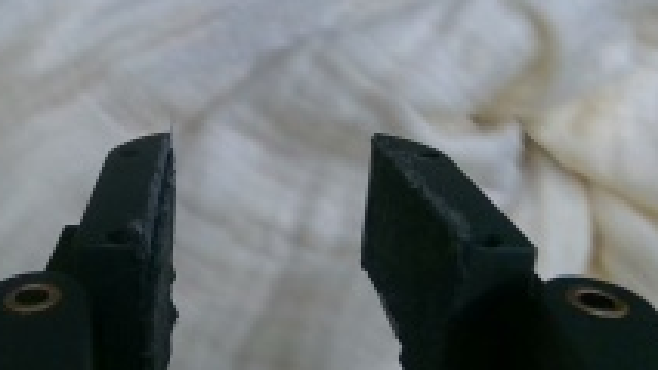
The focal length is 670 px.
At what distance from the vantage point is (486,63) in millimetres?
163

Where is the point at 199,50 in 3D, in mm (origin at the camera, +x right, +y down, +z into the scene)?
(-38, -40, 193)

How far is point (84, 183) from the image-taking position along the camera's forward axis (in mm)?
164

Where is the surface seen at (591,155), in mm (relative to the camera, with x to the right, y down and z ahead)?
(66, -8, 185)

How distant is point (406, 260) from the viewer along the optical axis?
93mm

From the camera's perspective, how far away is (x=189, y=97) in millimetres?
184

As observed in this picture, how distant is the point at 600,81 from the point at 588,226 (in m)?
0.041

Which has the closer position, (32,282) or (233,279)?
(32,282)

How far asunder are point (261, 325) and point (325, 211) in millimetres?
36

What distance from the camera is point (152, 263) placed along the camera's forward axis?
0.254ft

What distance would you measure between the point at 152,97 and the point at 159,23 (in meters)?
0.027

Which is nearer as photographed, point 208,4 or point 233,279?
point 233,279

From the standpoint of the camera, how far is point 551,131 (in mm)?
183

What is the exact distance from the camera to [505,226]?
3.21 inches

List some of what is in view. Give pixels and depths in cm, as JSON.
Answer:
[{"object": "cloth", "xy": [332, 10], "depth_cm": 21.3}]

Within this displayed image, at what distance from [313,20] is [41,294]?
0.515ft

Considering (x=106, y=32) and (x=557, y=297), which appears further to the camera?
(x=106, y=32)

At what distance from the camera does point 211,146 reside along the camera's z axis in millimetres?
179
